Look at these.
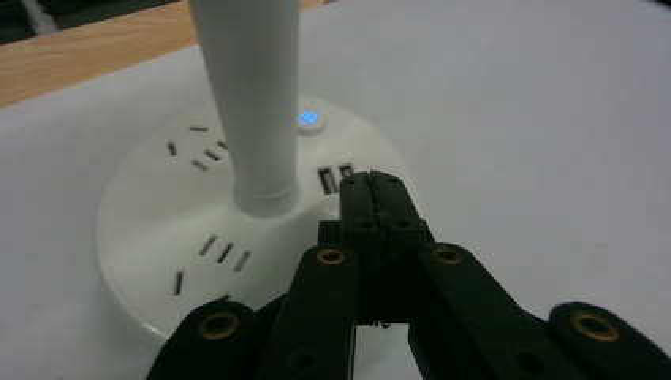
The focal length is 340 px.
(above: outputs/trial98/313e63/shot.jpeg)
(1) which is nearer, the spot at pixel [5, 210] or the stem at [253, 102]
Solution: the stem at [253, 102]
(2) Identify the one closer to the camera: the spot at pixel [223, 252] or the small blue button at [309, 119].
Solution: the spot at pixel [223, 252]
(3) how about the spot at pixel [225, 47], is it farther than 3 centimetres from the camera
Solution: yep
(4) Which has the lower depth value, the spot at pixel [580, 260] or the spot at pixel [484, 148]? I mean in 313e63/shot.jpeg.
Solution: the spot at pixel [580, 260]
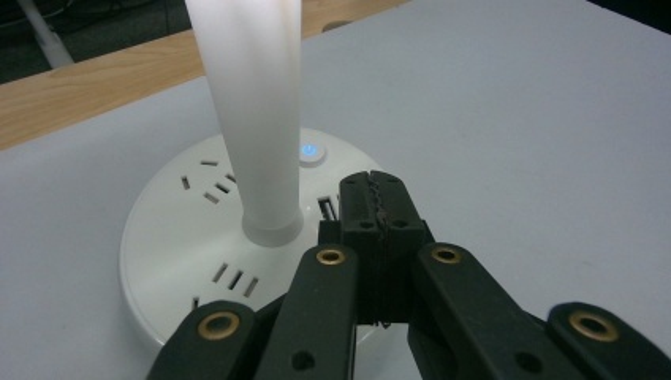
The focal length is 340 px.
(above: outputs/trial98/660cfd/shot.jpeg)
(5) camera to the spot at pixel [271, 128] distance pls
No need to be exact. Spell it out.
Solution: nine centimetres
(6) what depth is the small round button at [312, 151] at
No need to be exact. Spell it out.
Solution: sixteen centimetres
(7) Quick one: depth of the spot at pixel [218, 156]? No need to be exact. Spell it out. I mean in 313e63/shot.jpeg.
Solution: thirteen centimetres
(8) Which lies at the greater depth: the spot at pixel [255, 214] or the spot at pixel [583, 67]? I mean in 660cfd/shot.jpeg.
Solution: the spot at pixel [583, 67]
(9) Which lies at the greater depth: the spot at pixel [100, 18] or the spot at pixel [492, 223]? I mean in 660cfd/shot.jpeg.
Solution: the spot at pixel [100, 18]
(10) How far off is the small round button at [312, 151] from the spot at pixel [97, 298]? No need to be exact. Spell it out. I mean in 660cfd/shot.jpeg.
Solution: eleven centimetres
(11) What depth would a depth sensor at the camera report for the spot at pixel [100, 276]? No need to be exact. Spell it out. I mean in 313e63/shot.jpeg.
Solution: eleven centimetres
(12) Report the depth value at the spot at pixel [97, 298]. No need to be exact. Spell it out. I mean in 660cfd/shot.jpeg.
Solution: fourteen centimetres
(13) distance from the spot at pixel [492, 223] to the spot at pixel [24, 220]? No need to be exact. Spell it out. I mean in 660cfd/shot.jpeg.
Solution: twenty-three centimetres
